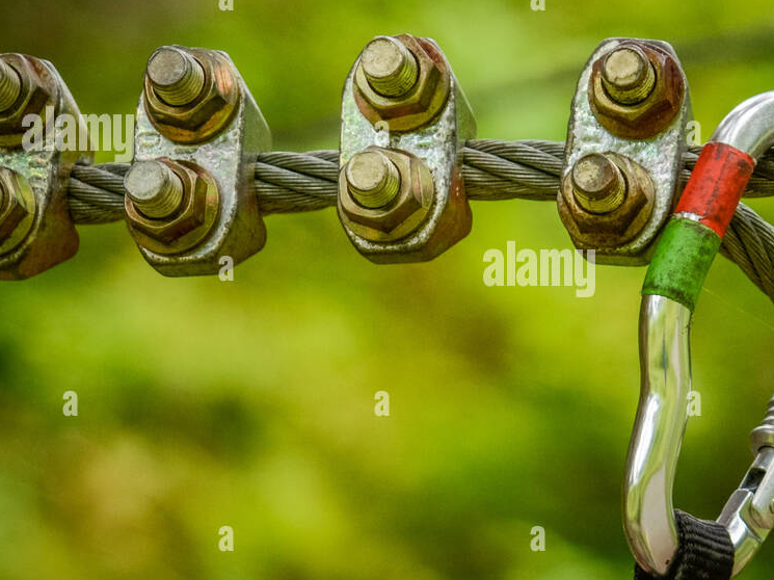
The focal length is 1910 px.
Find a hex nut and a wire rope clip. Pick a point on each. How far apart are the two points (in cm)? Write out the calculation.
Hex nut: pixel (645, 108), depth ≈ 41.0 cm
Wire rope clip: pixel (195, 165), depth ≈ 43.3 cm
Offset across the image ≈ 10.1 cm
Depth offset = 43.3 - 41.0 = 2.3 cm
Straight-line distance = √(offset across the image² + depth offset²) = √(10.1² + 2.3²) = 10.4 cm
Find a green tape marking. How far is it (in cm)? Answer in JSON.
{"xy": [682, 261], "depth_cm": 39.2}
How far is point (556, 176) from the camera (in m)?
0.421
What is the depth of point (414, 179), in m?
0.421
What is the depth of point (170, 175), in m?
0.422
